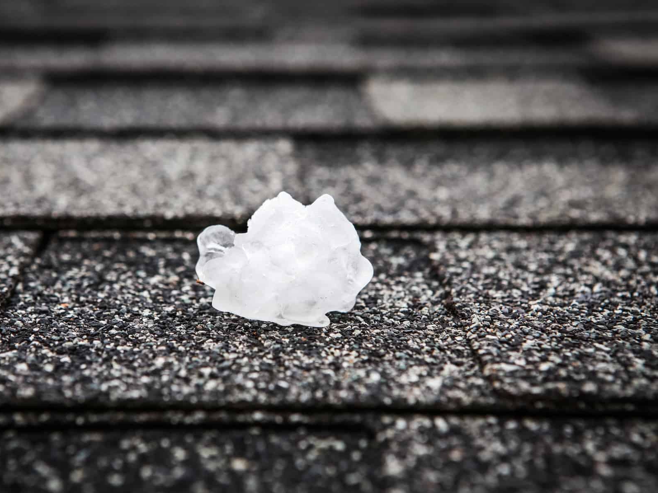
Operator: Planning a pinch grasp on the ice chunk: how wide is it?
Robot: 6 cm
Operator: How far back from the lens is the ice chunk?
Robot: 29 cm
